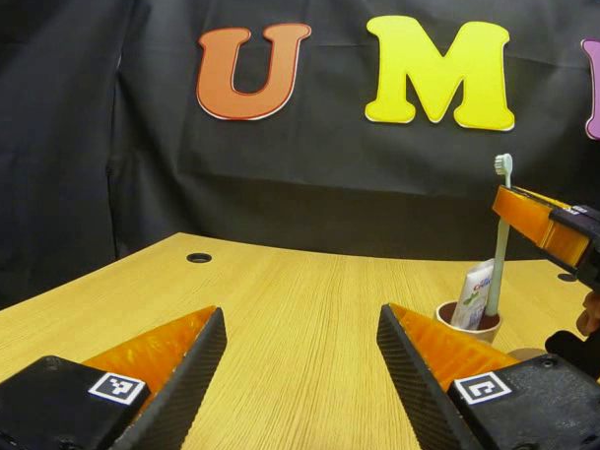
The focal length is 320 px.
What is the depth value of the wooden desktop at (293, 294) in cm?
55.2
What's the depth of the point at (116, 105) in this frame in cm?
69.0
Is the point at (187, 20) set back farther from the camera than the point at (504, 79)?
Yes.
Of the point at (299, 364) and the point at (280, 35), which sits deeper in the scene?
point at (280, 35)
